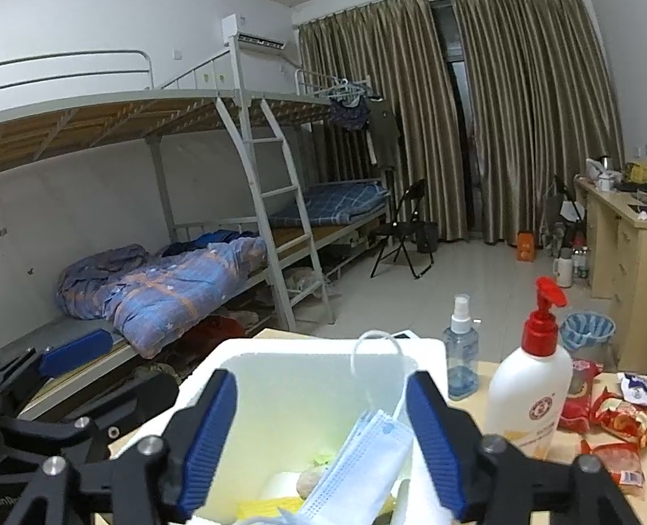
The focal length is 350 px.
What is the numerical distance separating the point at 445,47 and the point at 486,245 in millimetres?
2108

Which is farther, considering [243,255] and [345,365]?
[243,255]

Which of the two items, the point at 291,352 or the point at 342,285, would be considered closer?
the point at 291,352

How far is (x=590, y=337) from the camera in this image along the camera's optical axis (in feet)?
3.720

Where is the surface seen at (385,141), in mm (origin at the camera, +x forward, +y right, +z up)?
(3296, 608, 1198)

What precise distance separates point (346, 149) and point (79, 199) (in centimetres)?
279.0

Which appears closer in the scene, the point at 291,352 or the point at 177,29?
the point at 291,352

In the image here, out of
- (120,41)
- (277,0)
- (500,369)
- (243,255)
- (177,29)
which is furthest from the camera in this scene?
(277,0)

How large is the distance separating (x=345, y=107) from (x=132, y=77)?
174.0 cm

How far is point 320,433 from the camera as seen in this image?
0.245 metres

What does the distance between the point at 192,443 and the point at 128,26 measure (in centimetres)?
316.2

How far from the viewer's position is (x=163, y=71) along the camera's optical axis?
7.760 feet

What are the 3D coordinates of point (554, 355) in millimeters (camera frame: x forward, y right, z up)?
(216, 174, -67)

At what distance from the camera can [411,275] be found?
2.806 metres

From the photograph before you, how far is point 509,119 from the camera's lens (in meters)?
2.745

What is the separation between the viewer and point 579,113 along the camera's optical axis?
7.801 feet

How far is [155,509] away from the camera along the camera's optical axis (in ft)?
0.162

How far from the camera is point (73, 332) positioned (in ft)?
4.898

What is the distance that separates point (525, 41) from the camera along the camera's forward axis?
243.2 cm

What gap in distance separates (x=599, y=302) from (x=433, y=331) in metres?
1.202

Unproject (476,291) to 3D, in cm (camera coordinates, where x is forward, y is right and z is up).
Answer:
(231.6, 108.1, -19.0)

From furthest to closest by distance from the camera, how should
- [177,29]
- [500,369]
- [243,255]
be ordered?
1. [177,29]
2. [243,255]
3. [500,369]

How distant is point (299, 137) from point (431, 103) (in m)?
1.511
